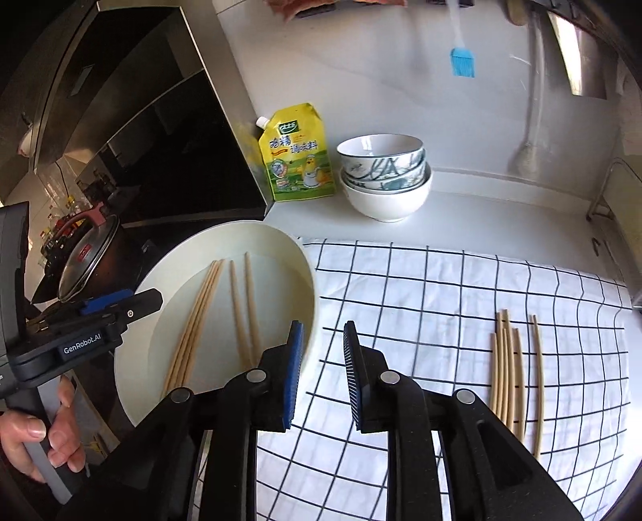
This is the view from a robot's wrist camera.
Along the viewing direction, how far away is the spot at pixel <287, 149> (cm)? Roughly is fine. 40cm
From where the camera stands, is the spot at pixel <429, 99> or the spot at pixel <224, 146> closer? the spot at pixel <429, 99>
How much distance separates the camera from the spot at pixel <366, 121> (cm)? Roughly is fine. 34cm
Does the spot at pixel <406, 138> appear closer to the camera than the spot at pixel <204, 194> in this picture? yes
